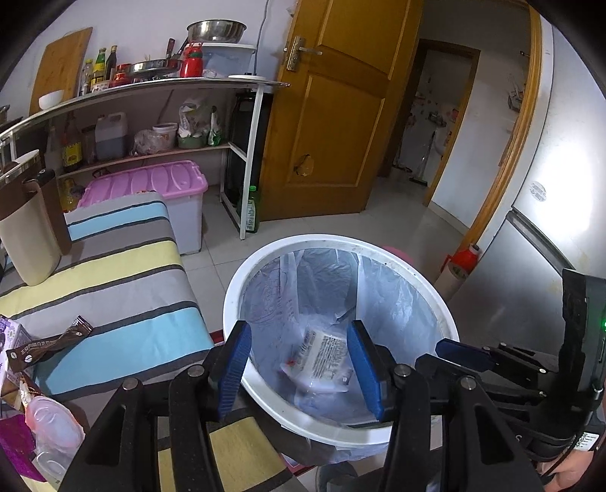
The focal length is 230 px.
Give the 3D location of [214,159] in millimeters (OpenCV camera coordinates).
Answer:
(-473, -580, 1132)

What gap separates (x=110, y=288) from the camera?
0.168 meters

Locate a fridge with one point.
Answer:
[548, 226]

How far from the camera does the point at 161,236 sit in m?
0.241

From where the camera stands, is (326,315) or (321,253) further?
(326,315)

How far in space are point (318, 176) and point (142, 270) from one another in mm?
1173

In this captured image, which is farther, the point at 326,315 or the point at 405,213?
the point at 405,213

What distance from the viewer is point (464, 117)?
4.832ft

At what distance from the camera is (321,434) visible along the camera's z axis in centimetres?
11.9

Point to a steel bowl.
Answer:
[216,31]

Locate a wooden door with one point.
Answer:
(333, 113)

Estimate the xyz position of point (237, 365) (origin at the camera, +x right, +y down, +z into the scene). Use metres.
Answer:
(-0.027, 0.044, 0.092)

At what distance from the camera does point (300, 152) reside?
1074 millimetres

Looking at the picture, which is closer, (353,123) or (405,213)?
(353,123)

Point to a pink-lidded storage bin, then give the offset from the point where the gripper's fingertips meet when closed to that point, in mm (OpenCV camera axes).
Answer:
(151, 181), offset (-579, -356, 599)

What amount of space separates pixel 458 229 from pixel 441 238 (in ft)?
1.779

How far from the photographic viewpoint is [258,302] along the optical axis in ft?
0.828

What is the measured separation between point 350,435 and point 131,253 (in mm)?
266

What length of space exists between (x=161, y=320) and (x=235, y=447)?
115mm

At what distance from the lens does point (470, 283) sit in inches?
22.06

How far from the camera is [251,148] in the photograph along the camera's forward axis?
81.2 centimetres
